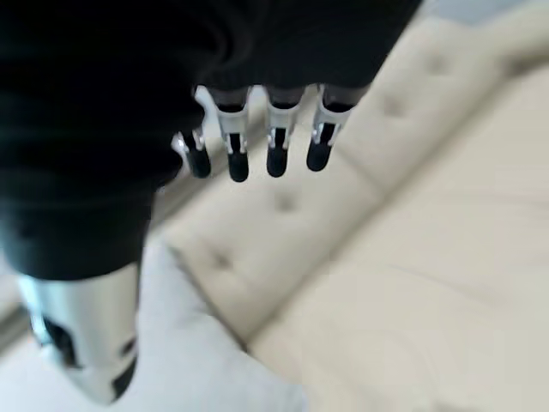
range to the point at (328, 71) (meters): 0.077
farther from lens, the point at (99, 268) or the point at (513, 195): point at (513, 195)
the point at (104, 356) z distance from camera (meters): 0.072
